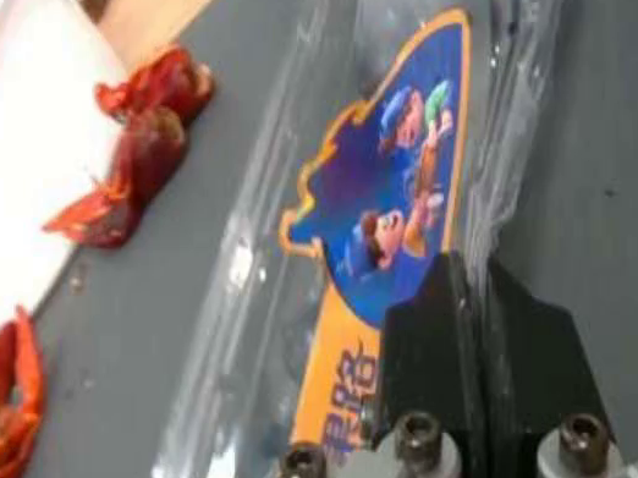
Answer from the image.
Question: Guess how far the lid at (401,157) is from the lens. Report lengths in inches. Answer in JSON.
Answer: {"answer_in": 6.5}

Question: What distance separates point (471,459) from the camera? Report lengths in inches. Answer in JSON.
Answer: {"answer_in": 3.6}

Question: How far does point (395,60) lie from the point of view of this shot? Report lengths in inches. Answer in JSON.
Answer: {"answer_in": 7.1}

Question: how far behind point (621,93), depth-wise, is point (209,20)? Report lengths in inches. Answer in JSON.
Answer: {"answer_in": 9.6}

Question: Which is at less depth: point (252,407) or point (532,143)? Answer in JSON.
Answer: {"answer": "point (532,143)"}

Question: Is point (269,292) at less than 18 inches from the camera? Answer in JSON.
Answer: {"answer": true}

